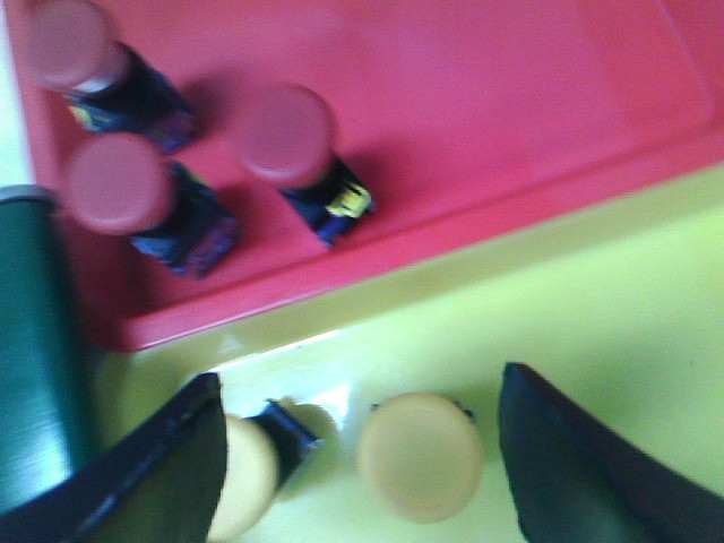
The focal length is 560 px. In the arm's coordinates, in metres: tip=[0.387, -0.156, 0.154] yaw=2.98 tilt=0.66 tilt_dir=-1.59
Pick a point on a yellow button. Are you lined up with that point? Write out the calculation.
Yellow button: pixel (421, 447)
Going straight down, the gripper lands at: (393, 416)
Gap right in the image: about 0.009 m
Gap up in the image: about -0.009 m
Image right, in the arm's axes = (cos(yaw), sin(yaw)) = (cos(2.98), sin(2.98)) = (-0.987, 0.161)
Image up, in the arm's axes = (-sin(yaw), cos(yaw)) = (-0.161, -0.987)
Move = gap right * image right + gap up * image up = 0.009 * (-0.987, 0.161) + (-0.009) * (-0.161, -0.987) = (-0.007, 0.010) m
New position = tip + move = (0.387, -0.156) + (-0.007, 0.010) = (0.380, -0.146) m
Length of the move = sqrt((-0.007)^2 + 0.010^2) = 0.012 m
Lined up (within 0.02 m)? 0.012 < 0.02, so yes
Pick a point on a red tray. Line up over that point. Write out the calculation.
Red tray: pixel (496, 118)
Going straight down, the gripper lands at: (393, 416)
Gap right in the image: about 0.048 m
Gap up in the image: about 0.138 m
Image right, in the arm's axes = (cos(yaw), sin(yaw)) = (cos(2.98), sin(2.98)) = (-0.987, 0.161)
Image up, in the arm's axes = (-sin(yaw), cos(yaw)) = (-0.161, -0.987)
Move = gap right * image right + gap up * image up = 0.048 * (-0.987, 0.161) + 0.138 * (-0.161, -0.987) = (-0.070, -0.128) m
New position = tip + move = (0.387, -0.156) + (-0.070, -0.128) = (0.317, -0.284) m
Length of the move = sqrt((-0.070)^2 + (-0.128)^2) = 0.146 m
Already lined up (within 0.02 m)? 0.146 >= 0.02, so no
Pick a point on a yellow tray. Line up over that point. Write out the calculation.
Yellow tray: pixel (602, 296)
Going straight down, the gripper lands at: (393, 416)
Gap right in the image: about 0.088 m
Gap up in the image: about 0.051 m
Image right, in the arm's axes = (cos(yaw), sin(yaw)) = (cos(2.98), sin(2.98)) = (-0.987, 0.161)
Image up, in the arm's axes = (-sin(yaw), cos(yaw)) = (-0.161, -0.987)
Move = gap right * image right + gap up * image up = 0.088 * (-0.987, 0.161) + 0.051 * (-0.161, -0.987) = (-0.095, -0.036) m
New position = tip + move = (0.387, -0.156) + (-0.095, -0.036) = (0.292, -0.192) m
Length of the move = sqrt((-0.095)^2 + (-0.036)^2) = 0.102 m
Already lined up (within 0.02 m)? 0.102 >= 0.02, so no
